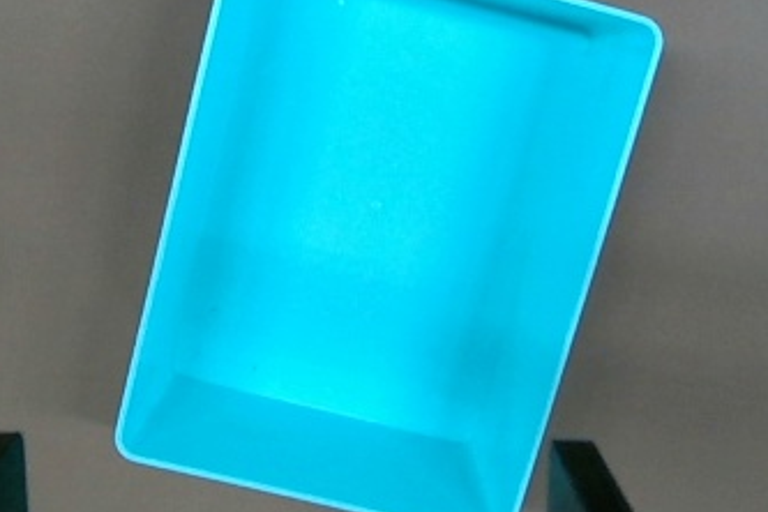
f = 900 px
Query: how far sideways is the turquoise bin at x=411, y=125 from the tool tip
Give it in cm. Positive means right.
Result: 5.3
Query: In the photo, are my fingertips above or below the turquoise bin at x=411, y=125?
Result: below
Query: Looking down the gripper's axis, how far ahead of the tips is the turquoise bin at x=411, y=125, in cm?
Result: 43.0
